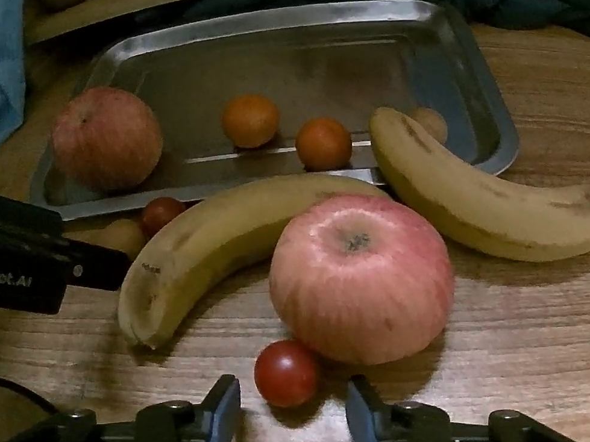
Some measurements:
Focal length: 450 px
Q1. Looking at the picture, what's the actual width of the pink-red upright apple at (361, 279)?
A1. 64 millimetres

Q2. Looking at the picture, what's the actual width of the small red cherry tomato at (286, 373)?
A2. 24 millimetres

Q3. From where this photo was taken, how far away is the round wooden table at (559, 345)?
A3. 162 millimetres

Q4. distance camera the pink-red upright apple at (361, 279)
A4. 139 millimetres

